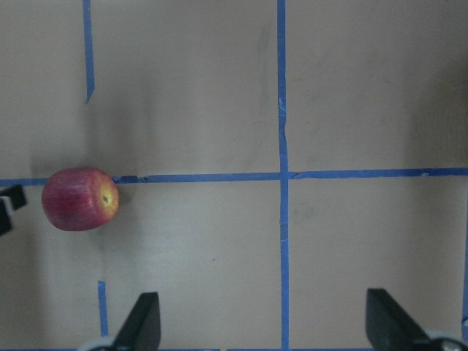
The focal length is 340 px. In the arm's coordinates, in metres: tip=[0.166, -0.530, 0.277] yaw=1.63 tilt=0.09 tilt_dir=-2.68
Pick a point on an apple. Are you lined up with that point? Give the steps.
Apple: pixel (80, 197)
Going straight down, the gripper lands at: (253, 213)
Gap right in the picture ≈ -0.195 m
Gap up in the picture ≈ 0.031 m
Picture right, in the arm's axes = (cos(yaw), sin(yaw)) = (cos(1.63), sin(1.63)) = (-0.059, 0.998)
Picture up, in the arm's axes = (-sin(yaw), cos(yaw)) = (-0.998, -0.059)
Move = gap right × picture right + gap up × picture up = -0.195 × (-0.059, 0.998) + 0.031 × (-0.998, -0.059) = (-0.019, -0.196) m
New position = tip + move = (0.166, -0.530) + (-0.019, -0.196) = (0.147, -0.726) m
Distance to move = √((-0.019)² + (-0.196)²) = 0.197 m
Lined up (within 0.02 m)? 0.197 ≥ 0.02, so no
